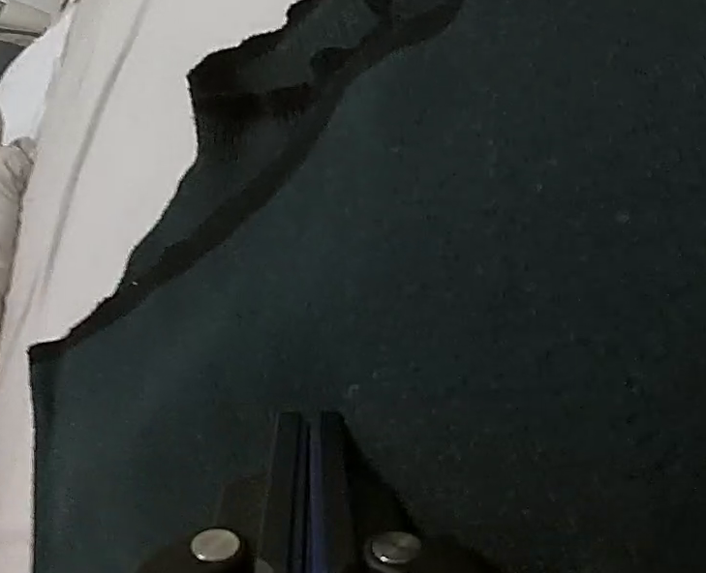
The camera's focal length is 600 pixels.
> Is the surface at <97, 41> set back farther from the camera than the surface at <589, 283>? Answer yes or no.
Yes.
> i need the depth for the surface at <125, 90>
About 0.452 m.
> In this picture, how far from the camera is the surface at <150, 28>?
About 0.443 m.
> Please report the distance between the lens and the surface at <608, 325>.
About 0.102 m.
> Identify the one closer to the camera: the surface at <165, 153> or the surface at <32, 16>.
The surface at <165, 153>.
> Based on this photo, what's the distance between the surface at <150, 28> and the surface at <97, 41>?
About 0.314 m.
